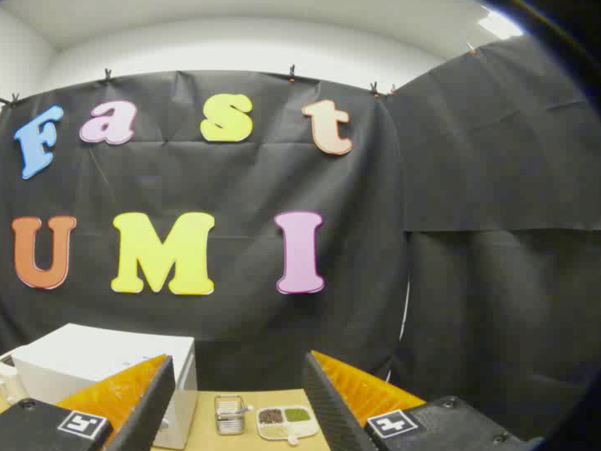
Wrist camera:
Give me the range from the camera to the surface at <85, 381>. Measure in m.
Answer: 0.29 m.
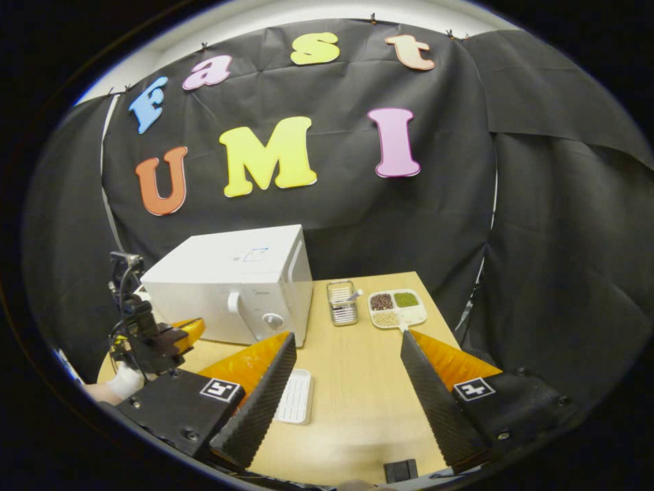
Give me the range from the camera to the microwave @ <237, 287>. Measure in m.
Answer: 0.40 m.
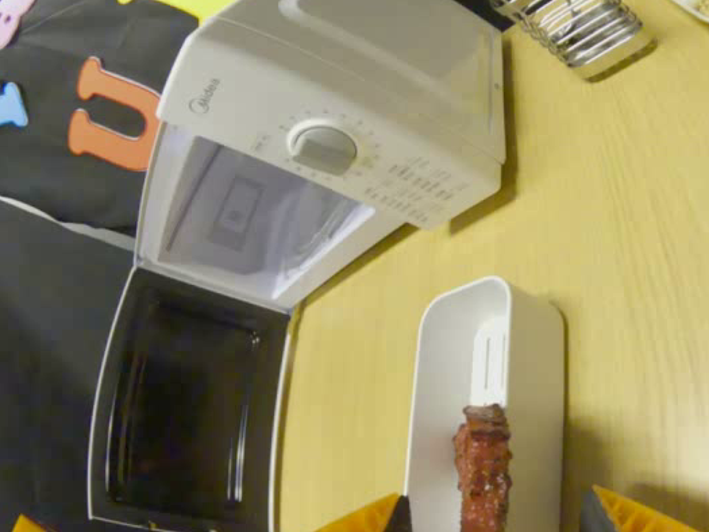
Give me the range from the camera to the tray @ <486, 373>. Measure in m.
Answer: 0.22 m.
